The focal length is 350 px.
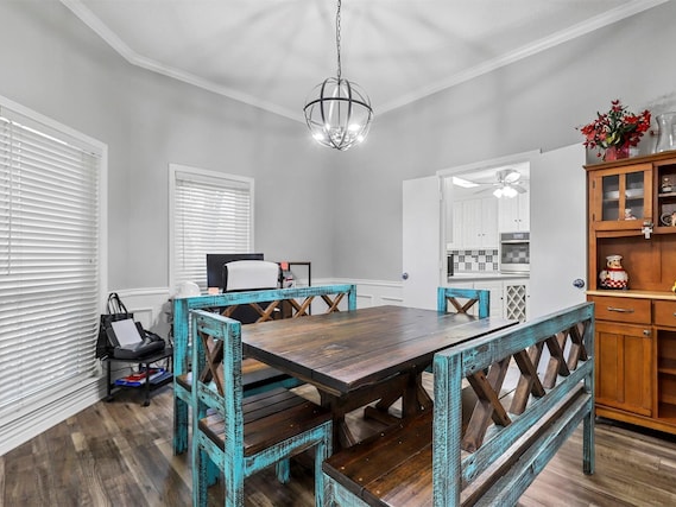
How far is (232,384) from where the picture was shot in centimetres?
132

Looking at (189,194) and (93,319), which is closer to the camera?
(93,319)

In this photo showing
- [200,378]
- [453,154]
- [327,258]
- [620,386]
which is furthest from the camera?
[327,258]

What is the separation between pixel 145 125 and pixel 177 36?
0.89 metres

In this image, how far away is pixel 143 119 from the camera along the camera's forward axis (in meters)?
3.44

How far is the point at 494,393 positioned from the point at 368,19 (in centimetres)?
297

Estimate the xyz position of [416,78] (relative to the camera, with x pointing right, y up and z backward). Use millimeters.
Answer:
(860, 1906, -3762)

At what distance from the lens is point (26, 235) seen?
245 centimetres

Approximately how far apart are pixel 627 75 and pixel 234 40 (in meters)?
3.27

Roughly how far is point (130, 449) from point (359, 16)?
3.50 metres

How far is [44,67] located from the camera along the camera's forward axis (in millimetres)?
2542

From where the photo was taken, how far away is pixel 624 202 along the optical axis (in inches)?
97.2

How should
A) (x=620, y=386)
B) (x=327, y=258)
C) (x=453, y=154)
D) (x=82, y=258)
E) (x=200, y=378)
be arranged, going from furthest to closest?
1. (x=327, y=258)
2. (x=453, y=154)
3. (x=82, y=258)
4. (x=620, y=386)
5. (x=200, y=378)

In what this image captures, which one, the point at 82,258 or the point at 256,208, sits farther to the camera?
the point at 256,208

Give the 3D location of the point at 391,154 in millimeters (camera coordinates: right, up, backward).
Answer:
(684, 1252, -4390)

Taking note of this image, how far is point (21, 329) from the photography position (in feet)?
7.94

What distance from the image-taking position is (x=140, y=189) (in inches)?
135

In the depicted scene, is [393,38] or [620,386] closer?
[620,386]

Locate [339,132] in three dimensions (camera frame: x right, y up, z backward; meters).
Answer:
(0.01, 0.86, -2.48)

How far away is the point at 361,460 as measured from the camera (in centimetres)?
121

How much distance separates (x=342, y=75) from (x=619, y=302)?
3.25m

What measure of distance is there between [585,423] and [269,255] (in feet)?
11.6

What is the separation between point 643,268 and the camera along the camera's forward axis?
254cm
